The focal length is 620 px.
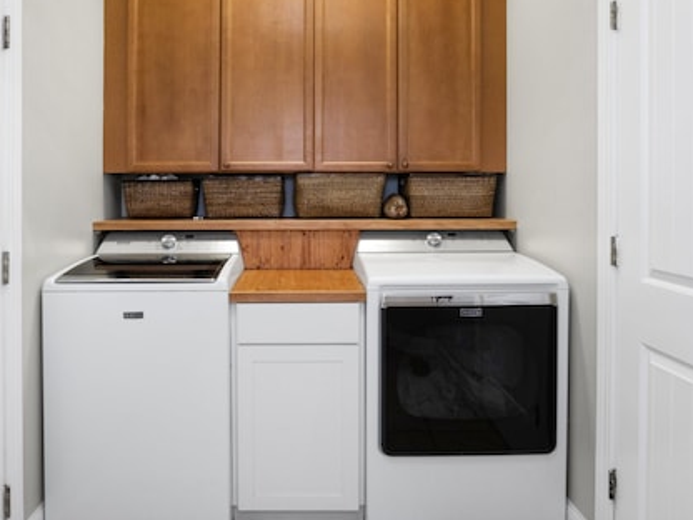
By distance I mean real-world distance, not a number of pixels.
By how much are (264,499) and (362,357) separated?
0.60 meters

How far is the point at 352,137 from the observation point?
9.01ft

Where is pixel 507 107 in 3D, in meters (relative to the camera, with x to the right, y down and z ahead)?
(0.70, -0.66, 2.70)

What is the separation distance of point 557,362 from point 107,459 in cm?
157

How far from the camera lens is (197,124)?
2723 mm

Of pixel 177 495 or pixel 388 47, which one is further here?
pixel 388 47

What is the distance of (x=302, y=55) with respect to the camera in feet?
8.92

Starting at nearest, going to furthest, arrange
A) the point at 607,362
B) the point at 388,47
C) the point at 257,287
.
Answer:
the point at 607,362 → the point at 257,287 → the point at 388,47

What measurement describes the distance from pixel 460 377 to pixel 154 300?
1.06 m

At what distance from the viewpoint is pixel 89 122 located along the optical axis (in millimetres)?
2500

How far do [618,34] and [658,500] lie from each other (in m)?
1.29

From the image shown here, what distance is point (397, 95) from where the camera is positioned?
107 inches

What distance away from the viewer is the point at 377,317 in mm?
2106

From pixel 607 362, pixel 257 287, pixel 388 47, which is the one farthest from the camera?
pixel 388 47

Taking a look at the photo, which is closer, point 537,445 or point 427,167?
point 537,445

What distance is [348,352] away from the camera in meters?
2.14

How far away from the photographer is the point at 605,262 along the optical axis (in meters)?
1.85

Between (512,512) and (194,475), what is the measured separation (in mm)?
1107

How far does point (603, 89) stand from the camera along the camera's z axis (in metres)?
1.83

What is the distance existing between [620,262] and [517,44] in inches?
46.7

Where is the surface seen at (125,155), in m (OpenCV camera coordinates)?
(-0.97, -0.46, 2.71)

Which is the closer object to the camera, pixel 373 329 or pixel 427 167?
pixel 373 329

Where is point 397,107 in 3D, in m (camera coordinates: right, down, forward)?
(0.22, -0.67, 2.73)
